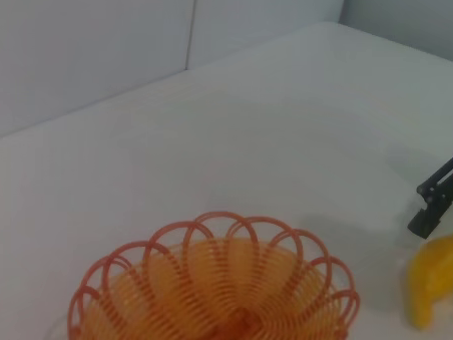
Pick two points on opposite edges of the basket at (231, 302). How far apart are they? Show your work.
Physical size ≈ 15.7 cm
Opposite edges: (76, 291), (356, 291)
Size in pixels = 356 − 76 = 280 px
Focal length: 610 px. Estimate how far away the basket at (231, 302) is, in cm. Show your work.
Distance from the camera = focal length × physical size / size in pixels = 610 × 15.7 / 280 = 34.2 cm
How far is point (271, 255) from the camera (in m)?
0.393
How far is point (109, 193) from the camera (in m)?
0.496
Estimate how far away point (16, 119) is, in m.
0.552
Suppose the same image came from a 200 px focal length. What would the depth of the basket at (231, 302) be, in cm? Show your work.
Distance from the camera = focal length × physical size / size in pixels = 200 × 15.7 / 280 = 11.2 cm
